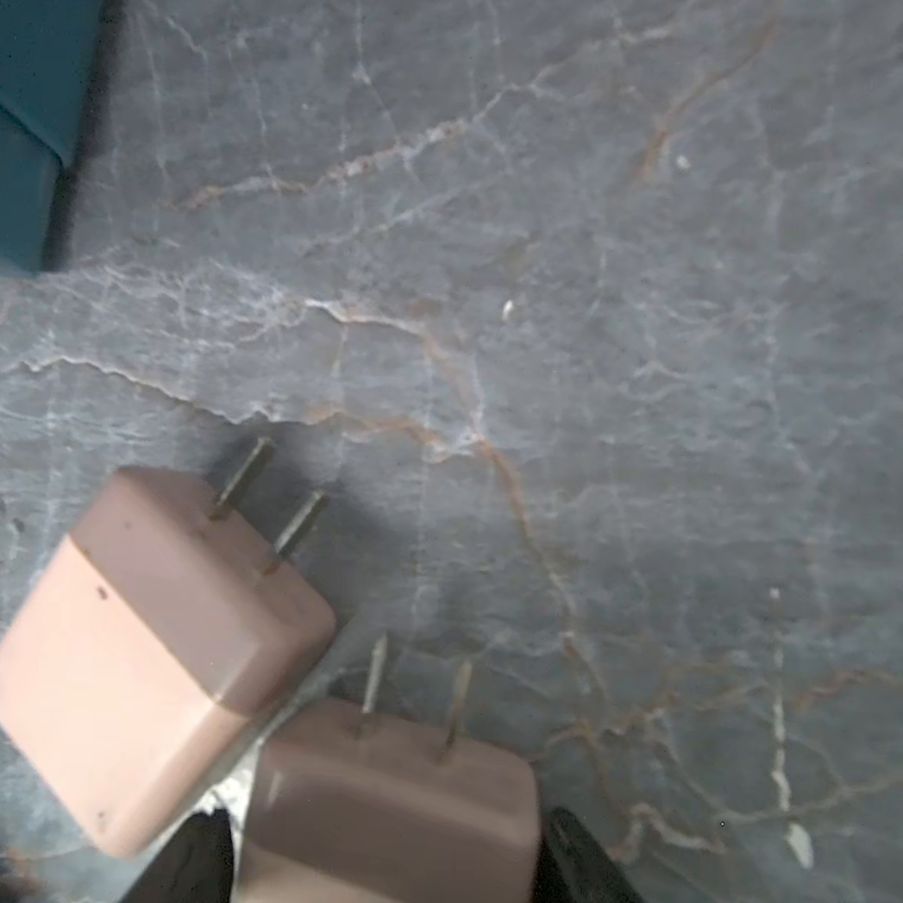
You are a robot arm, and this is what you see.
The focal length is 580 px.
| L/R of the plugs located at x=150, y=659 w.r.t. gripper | Left. |
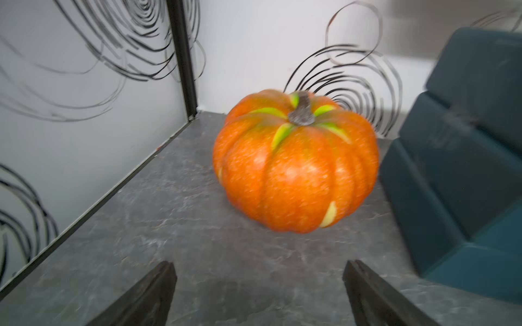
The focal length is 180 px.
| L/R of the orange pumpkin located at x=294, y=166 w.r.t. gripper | Right. |
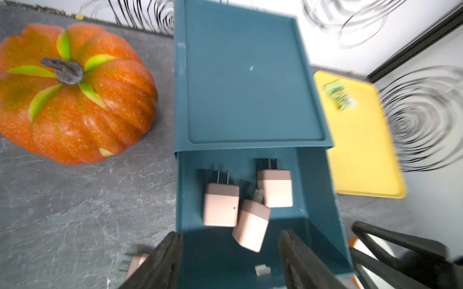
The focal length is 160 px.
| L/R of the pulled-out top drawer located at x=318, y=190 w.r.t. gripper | Right. |
